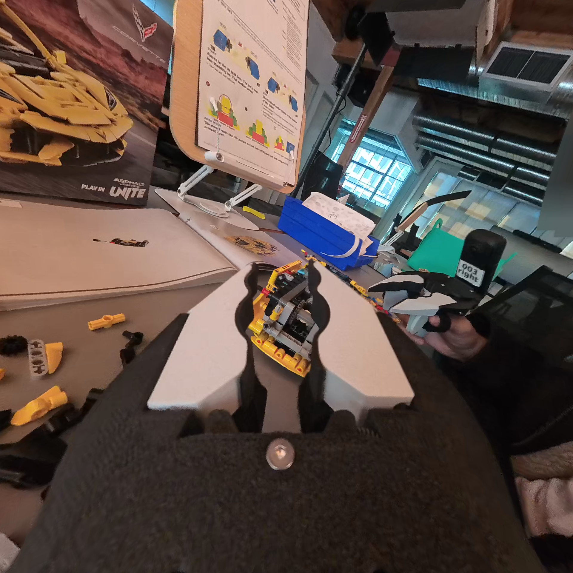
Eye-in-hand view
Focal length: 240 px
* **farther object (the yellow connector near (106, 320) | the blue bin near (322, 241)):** The blue bin.
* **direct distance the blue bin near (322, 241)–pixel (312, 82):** 5210mm.
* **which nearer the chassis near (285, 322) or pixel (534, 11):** The chassis near (285, 322).
